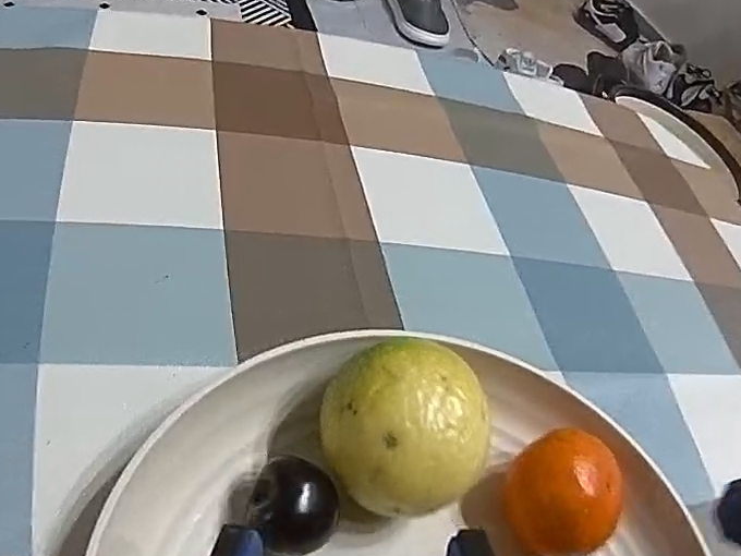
1. A card covers exactly one half of the image, right or left. Which half must it be if the orange at pixel [566, 482] is showing?
left
2. Which way would a fan aimed from the orange at pixel [566, 482] at the pale yellow fruit at pixel [402, 413] push the air, left or right as seen by the camera?
left
